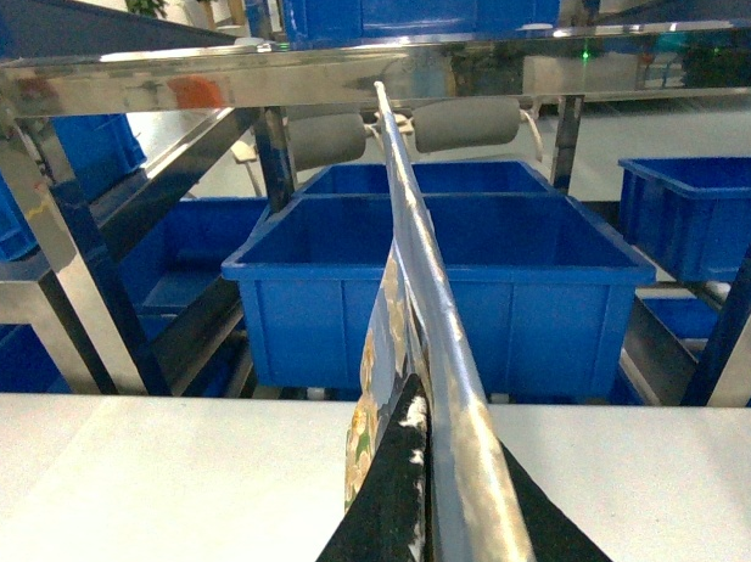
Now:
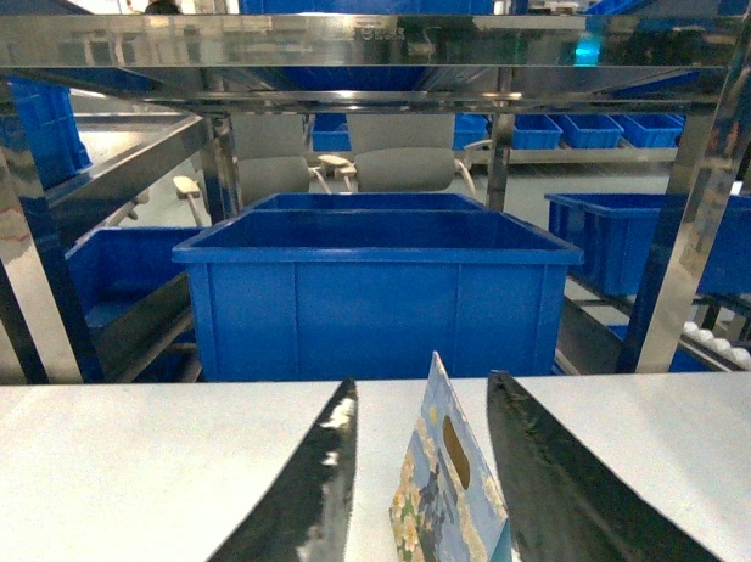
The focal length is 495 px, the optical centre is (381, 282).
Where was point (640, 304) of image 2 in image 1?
[717, 334]
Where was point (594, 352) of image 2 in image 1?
[664, 363]
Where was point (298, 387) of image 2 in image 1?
[346, 408]
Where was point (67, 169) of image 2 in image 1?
[122, 168]
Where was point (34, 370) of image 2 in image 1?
[104, 378]
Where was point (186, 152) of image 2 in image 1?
[239, 131]
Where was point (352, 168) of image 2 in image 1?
[409, 126]
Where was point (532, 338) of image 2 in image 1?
[592, 356]
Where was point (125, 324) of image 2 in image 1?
[186, 321]
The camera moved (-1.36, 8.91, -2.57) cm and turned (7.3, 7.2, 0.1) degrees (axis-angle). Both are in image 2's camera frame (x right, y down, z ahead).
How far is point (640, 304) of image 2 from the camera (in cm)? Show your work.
Match in image 1: (717, 334)
Lens distortion: small
Corrected for the turn = (717, 334) rotated by (-7.3, -7.2, -0.1) degrees = (639, 392)
Disparity in y = 392 - 304 = 88 px
Pixels from centre = 392 - 282 = 110 px
Depth = (focal length * move down - pixels from centre * move ahead) / disparity = (495 * 8.91 - 110 * (-2.57)) / 88 = (4410.45 - (-282.7)) / 88 = 4693.15 / 88 = 53.3 cm
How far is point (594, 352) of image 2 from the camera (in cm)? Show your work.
Match in image 1: (664, 363)
Lens distortion: small
Corrected for the turn = (664, 363) rotated by (-7.3, -7.2, -0.1) degrees = (593, 422)
Disparity in y = 422 - 352 = 70 px
Pixels from centre = 422 - 282 = 140 px
Depth = (focal length * move down - pixels from centre * move ahead) / disparity = (495 * 8.91 - 140 * (-2.57)) / 70 = (4410.45 - (-359.8)) / 70 = 4770.25 / 70 = 68.1 cm
